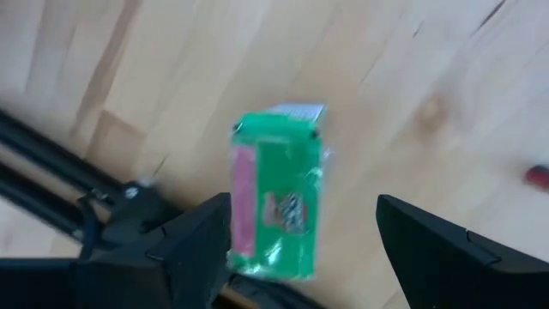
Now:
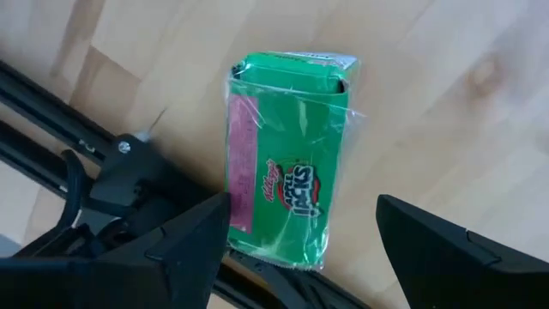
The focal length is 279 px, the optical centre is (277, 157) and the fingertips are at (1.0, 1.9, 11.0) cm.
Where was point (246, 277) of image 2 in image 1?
[241, 304]
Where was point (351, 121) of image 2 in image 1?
[324, 158]
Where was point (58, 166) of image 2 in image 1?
[74, 213]
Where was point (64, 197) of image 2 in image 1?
[79, 243]
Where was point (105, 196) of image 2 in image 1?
[115, 238]
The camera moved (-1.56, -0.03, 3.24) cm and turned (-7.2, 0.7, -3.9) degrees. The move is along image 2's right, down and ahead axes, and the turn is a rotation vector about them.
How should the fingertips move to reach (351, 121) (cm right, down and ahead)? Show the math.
Match in image 1: (324, 158)
Lens distortion: small
Corrected for the turn = (324, 158) rotated by (7.2, -0.7, 3.9) degrees = (322, 126)
Parallax in x = 322 - 351 = -29 px
Pixels from centre = 322 - 277 = 45 px
Depth = (focal length * move right - pixels from centre * move ahead) / parallax = (279 * (-1.56) - 45 * 3.24) / (-29) = (-435.24 - 145.8) / (-29) = -581.04 / (-29) = 20.0 cm
Right of the camera = (x - centre x) * depth / focal length = (351 - 277) * 20.0 / 279 = 5.3 cm
Down from the camera = (y - centre y) * depth / focal length = (121 - 157) * 20.0 / 279 = -2.6 cm
Offset = (right, down, depth) - fingertips = (5.3, -2.6, 20.0) - (1.0, 1.9, 11.0) = (4.3, -4.5, 9.0) cm
Is that point where the fingertips would close? no
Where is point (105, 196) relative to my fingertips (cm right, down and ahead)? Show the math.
Match in image 1: (115, 238)
Lens distortion: small
Corrected for the turn = (115, 238) rotated by (7.2, -0.7, 3.9) degrees = (111, 191)
Parallax in x = 111 - 105 = 6 px, too small to triangulate
Depth by eye: about 22.2 cm
Right of the camera: about -13.9 cm
Down from the camera: about 3.2 cm
Offset = (right, down, depth) - fingertips = (-13.9, 3.2, 22.2) - (1.0, 1.9, 11.0) = (-14.9, 1.3, 11.2) cm
Is that point where the fingertips would close? no
